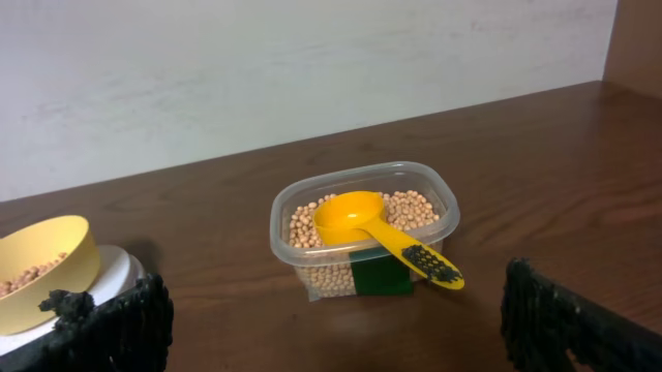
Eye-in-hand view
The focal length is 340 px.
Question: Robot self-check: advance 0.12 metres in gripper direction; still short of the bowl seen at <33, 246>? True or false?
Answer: True

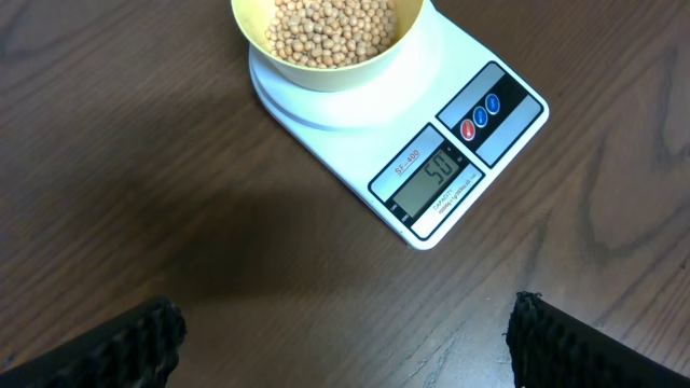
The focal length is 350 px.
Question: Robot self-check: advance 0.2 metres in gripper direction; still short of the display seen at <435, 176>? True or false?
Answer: False

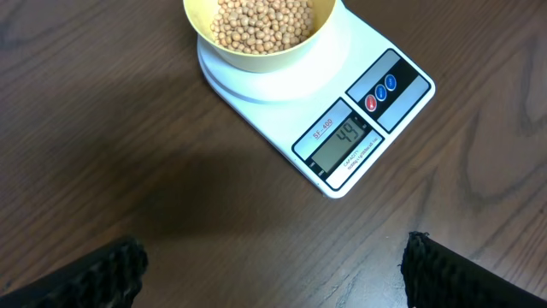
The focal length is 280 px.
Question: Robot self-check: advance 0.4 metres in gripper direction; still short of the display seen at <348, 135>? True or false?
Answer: False

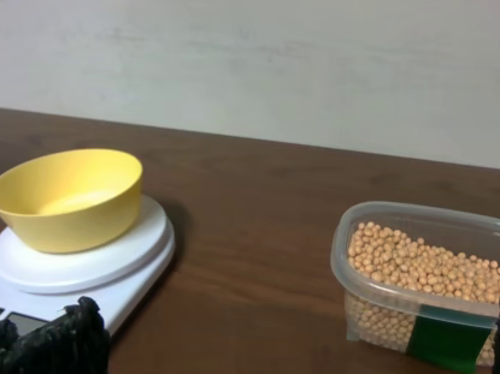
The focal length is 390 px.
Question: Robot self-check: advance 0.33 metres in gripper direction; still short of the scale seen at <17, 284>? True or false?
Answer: False

